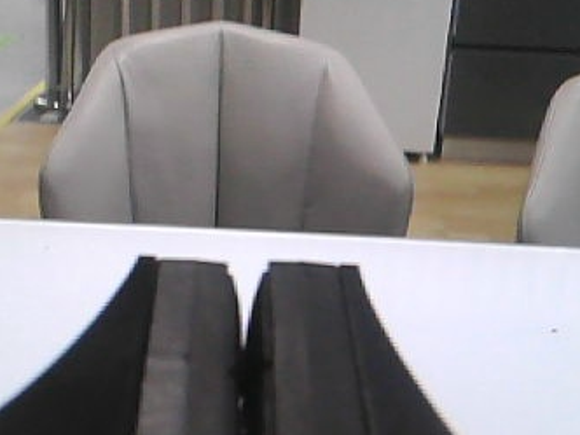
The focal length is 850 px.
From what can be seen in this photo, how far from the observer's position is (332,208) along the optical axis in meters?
1.166

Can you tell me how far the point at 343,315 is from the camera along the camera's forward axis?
0.336 feet

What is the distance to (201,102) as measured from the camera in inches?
46.44

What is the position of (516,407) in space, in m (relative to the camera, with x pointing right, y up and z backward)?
(0.171, -0.143, -0.683)

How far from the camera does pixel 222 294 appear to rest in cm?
10.5

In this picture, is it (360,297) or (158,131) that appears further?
(158,131)

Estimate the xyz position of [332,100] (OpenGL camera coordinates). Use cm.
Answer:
(5.9, 16.0, -116.5)

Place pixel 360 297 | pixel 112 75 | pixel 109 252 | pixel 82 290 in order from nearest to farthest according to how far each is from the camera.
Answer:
pixel 360 297 < pixel 82 290 < pixel 109 252 < pixel 112 75

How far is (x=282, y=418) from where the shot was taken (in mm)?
84

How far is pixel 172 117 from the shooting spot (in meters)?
1.163

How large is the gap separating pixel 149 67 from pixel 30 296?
46.1 cm

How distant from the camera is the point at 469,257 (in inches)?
36.60

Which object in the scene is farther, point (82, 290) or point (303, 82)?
point (303, 82)

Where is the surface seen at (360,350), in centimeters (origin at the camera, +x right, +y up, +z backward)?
(0.8, -1.4, -9.6)

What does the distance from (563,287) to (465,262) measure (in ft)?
0.319

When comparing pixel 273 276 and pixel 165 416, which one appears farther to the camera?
pixel 273 276

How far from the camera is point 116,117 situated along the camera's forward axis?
1.125 m

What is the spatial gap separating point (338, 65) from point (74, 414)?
3.726ft

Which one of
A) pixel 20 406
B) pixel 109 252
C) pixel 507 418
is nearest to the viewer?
pixel 20 406

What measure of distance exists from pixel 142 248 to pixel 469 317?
1.096 feet

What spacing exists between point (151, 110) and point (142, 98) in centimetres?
2.1

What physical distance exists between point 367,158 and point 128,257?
0.392 meters

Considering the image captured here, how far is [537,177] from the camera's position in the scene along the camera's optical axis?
1064 millimetres
